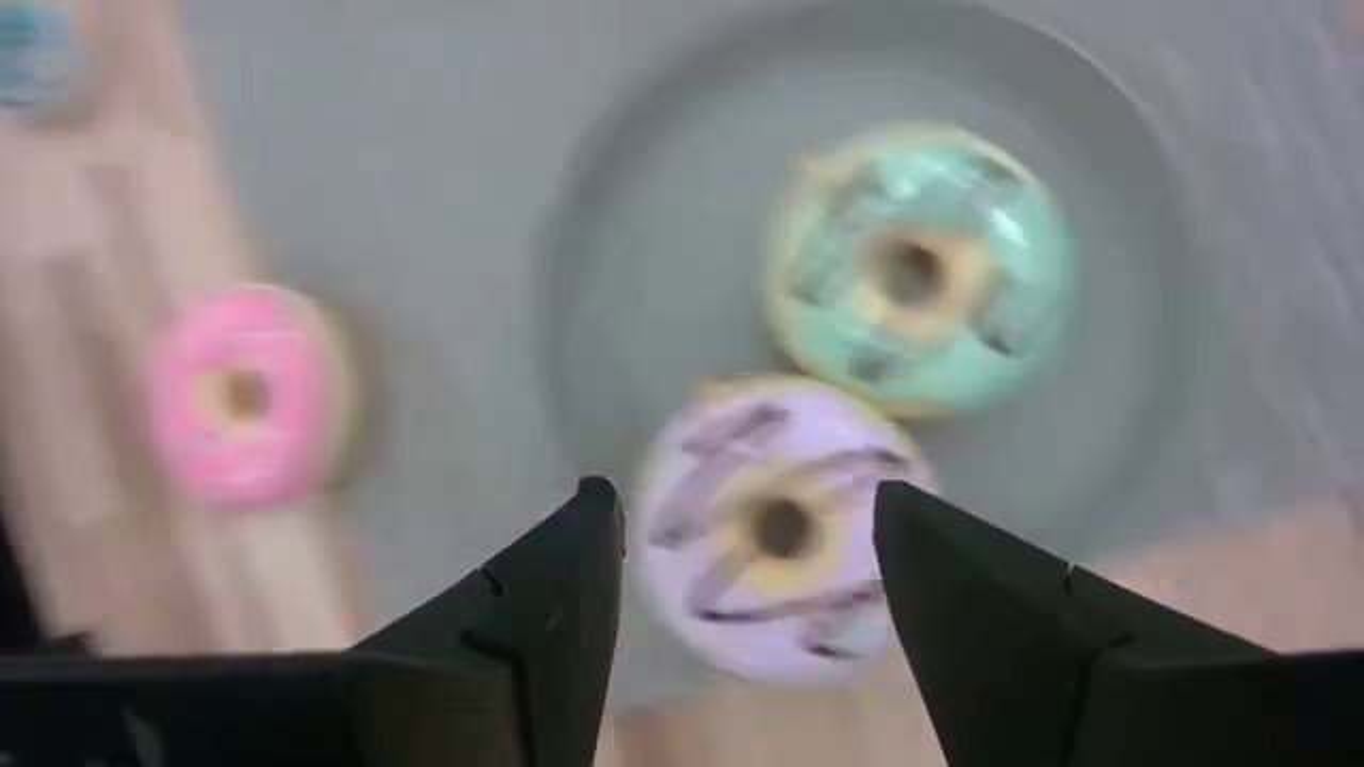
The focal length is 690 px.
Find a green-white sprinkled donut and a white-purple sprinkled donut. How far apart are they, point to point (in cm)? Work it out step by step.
Green-white sprinkled donut: at (917, 269), depth ≈ 19.3 cm
White-purple sprinkled donut: at (778, 531), depth ≈ 18.5 cm
Difference in the image plane ≈ 8.2 cm
Depth difference = 19.3 − 18.5 = 0.8 cm
Distance = √(difference in the image plane² + depth difference²) = √(8.2² + 0.8²) = 8.2 cm
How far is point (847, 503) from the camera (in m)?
0.181
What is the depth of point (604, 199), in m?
0.238
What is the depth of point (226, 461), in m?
0.242
